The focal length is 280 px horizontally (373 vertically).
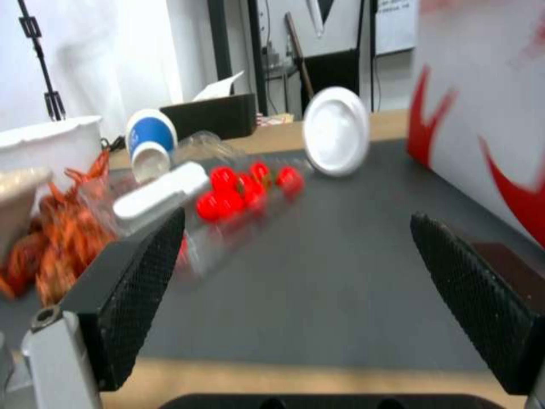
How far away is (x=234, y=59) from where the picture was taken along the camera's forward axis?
1.044 meters

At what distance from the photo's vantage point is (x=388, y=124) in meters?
0.591

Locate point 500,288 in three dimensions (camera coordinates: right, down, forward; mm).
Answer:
(62, 17, 76)

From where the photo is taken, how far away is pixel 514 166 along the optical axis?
0.705 ft

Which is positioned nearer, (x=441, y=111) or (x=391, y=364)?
(x=391, y=364)

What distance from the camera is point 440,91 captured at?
0.293 meters

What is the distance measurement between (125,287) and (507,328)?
108 mm

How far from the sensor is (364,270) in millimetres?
227

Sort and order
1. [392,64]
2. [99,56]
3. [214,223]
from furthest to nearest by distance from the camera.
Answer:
1. [392,64]
2. [99,56]
3. [214,223]

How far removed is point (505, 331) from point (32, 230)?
0.422 metres

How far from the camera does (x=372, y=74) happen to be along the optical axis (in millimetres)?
2325

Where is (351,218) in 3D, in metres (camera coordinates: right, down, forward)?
(0.082, 0.011, 0.295)

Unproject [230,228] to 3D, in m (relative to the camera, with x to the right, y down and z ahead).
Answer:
(-0.045, 0.017, 0.283)

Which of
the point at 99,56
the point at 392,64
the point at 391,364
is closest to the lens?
the point at 391,364

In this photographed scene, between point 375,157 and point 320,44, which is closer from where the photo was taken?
point 375,157

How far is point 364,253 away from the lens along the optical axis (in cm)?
24.5

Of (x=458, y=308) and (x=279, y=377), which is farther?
(x=279, y=377)

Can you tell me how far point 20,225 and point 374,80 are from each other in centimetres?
263.7

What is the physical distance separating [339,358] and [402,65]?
2680 millimetres

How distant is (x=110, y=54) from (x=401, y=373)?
0.923 metres

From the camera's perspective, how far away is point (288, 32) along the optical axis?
250.4cm

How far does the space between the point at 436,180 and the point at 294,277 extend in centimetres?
22.0

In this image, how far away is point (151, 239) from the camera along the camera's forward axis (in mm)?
99
